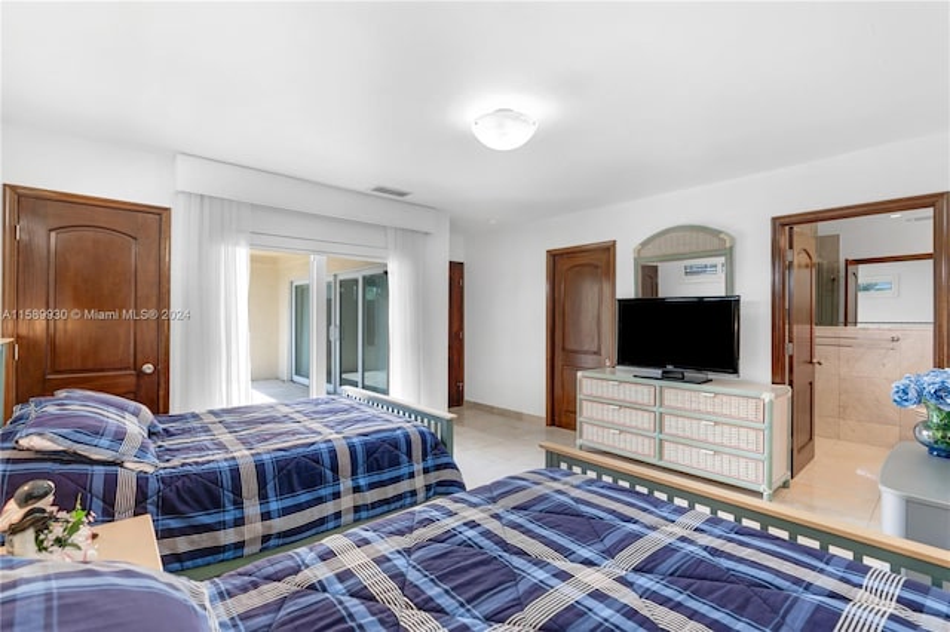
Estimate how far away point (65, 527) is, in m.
0.98
